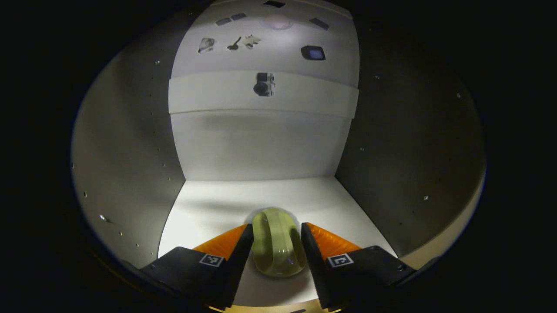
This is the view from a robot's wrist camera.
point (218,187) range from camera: 0.267 meters
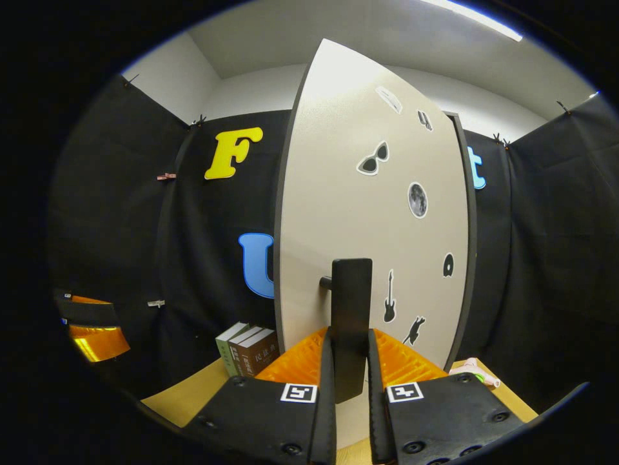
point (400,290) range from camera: 0.199 meters
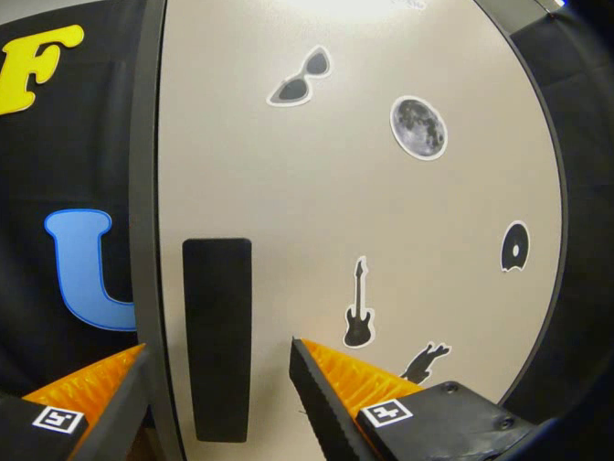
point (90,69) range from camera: 0.455 meters
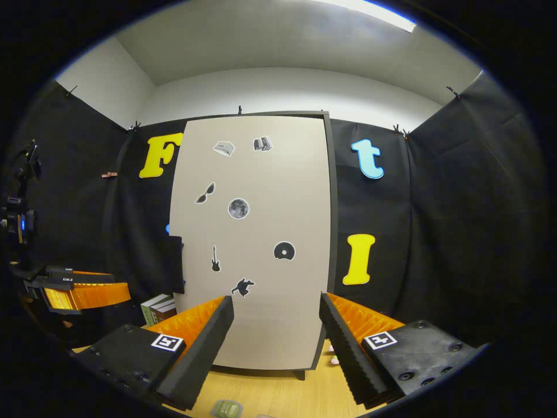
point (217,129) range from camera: 0.373 meters
